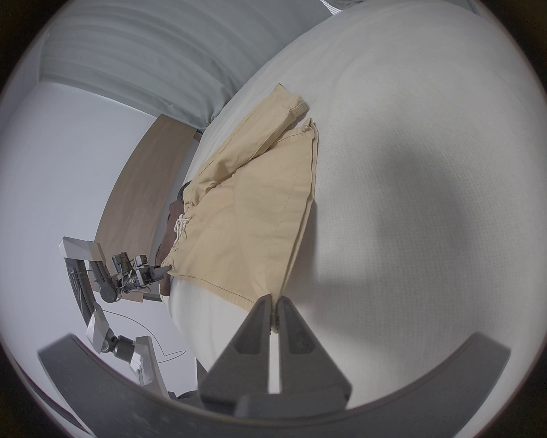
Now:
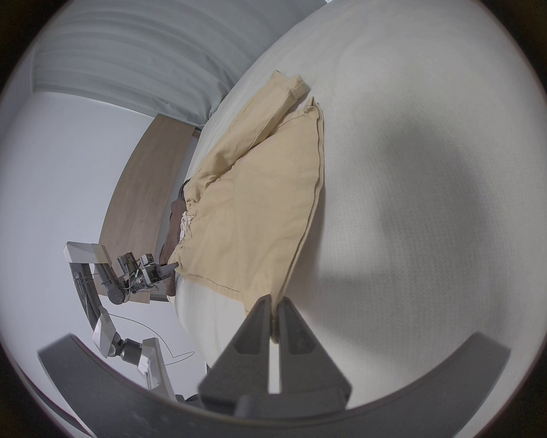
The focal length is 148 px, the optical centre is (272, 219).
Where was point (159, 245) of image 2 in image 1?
[155, 245]
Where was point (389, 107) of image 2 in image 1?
[377, 133]
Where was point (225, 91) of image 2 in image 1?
[228, 97]
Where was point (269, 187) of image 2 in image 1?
[267, 199]
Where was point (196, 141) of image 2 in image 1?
[197, 144]
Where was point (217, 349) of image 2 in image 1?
[211, 347]
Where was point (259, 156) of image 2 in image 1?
[259, 169]
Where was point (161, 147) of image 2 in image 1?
[162, 148]
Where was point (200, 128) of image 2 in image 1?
[201, 131]
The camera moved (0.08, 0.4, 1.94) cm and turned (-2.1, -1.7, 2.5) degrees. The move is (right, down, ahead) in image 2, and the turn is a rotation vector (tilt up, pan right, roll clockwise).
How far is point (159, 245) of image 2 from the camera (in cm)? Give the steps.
In image 1: (155, 245)
Lens distortion: too large to triangulate
Estimated depth ≈ 82.2 cm
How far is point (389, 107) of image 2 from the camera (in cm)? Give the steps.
In image 1: (377, 133)
Lens distortion: too large to triangulate
Estimated depth ≈ 8.2 cm
